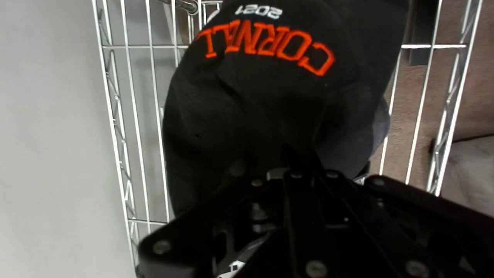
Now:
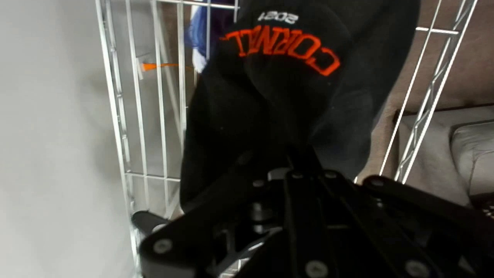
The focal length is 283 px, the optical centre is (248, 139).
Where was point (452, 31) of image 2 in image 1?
[460, 45]
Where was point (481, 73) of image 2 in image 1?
out of view
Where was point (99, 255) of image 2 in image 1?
out of view
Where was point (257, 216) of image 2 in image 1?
on the gripper
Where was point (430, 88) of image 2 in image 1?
[445, 109]
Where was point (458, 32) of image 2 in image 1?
[466, 45]
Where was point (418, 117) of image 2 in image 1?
[437, 141]
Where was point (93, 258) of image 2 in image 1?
out of view
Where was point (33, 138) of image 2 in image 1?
[54, 186]
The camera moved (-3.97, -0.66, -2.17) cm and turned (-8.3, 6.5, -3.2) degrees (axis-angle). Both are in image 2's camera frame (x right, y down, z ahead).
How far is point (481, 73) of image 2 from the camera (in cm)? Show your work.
In image 1: out of view, so can't triangulate
Depth by eye ~ 119.4 cm
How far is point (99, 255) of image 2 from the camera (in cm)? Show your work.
In image 1: out of view, so can't triangulate
Depth by eye ~ 77.1 cm
